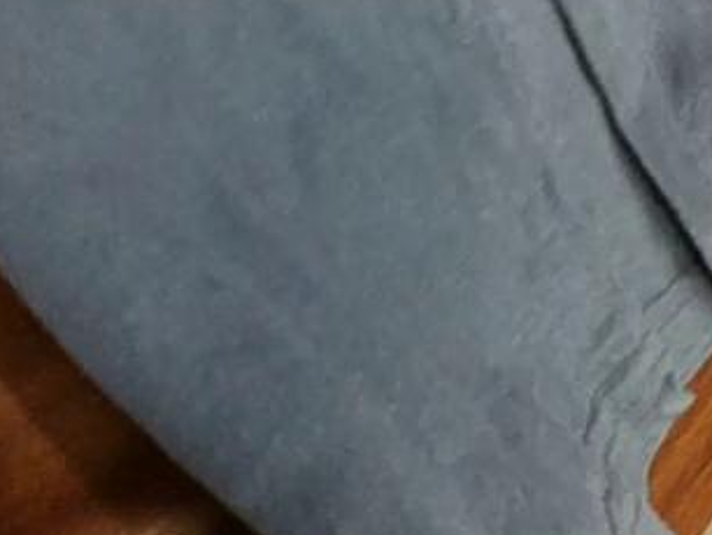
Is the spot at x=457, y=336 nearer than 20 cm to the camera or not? Yes.
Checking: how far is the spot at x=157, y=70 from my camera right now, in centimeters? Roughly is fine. 13 cm.
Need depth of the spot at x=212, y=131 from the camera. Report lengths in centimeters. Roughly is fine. 13 cm.
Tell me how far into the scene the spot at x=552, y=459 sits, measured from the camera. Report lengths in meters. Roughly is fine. 0.15 m.
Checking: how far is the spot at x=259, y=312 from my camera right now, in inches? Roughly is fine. 5 in.
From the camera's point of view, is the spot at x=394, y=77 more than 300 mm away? No.
